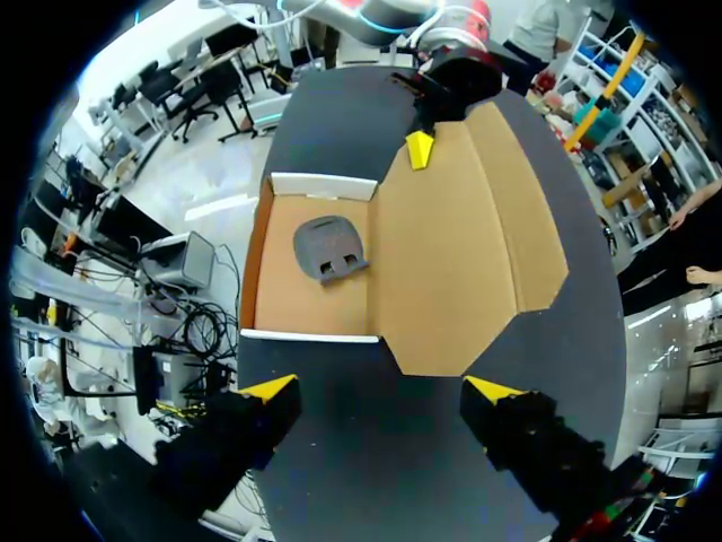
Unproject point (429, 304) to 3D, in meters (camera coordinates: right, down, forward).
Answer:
(0.041, 0.012, 0.185)

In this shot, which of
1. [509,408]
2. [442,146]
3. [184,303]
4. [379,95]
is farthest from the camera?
[184,303]

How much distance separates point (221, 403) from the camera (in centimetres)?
6.2

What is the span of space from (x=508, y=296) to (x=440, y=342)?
6.2 centimetres

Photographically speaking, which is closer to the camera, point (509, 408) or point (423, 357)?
point (509, 408)

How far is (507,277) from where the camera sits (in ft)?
0.42

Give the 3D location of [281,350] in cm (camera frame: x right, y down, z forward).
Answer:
(-11.7, 7.5, 26.6)

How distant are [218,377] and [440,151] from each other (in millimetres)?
1133

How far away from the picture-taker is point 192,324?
0.87m

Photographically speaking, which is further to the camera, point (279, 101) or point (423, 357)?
point (279, 101)

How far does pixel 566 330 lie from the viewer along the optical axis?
282 millimetres

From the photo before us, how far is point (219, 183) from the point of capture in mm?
1217

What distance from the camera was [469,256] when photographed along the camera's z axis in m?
0.16

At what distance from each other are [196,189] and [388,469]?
1897mm

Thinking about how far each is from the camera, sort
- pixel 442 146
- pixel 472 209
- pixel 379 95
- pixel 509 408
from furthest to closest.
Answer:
pixel 379 95
pixel 442 146
pixel 472 209
pixel 509 408

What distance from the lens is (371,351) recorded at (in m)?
0.27

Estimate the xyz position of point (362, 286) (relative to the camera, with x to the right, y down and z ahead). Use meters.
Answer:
(-0.018, -0.004, 0.286)

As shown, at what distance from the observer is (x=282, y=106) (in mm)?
1117

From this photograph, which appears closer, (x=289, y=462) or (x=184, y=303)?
(x=289, y=462)

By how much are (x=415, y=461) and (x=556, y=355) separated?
254mm

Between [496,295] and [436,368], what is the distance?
0.07 meters

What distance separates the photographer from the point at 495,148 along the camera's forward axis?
13.9 centimetres

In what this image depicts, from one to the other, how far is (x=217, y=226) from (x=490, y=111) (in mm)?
1437
